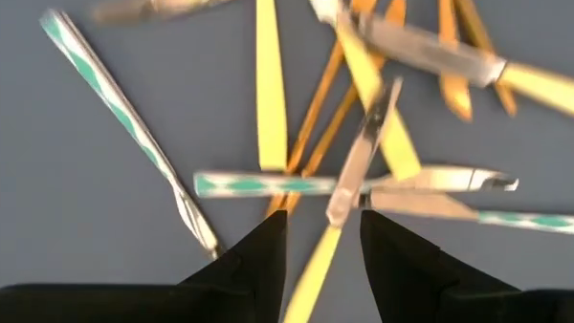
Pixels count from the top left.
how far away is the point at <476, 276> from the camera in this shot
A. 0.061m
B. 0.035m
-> A
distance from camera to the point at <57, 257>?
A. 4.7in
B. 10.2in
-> B
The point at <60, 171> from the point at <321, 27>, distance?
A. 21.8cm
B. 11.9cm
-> A
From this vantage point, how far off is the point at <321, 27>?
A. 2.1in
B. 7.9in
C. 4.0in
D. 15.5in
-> B
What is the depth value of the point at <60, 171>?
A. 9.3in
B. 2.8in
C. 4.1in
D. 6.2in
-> A
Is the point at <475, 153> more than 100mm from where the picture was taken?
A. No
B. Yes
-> B
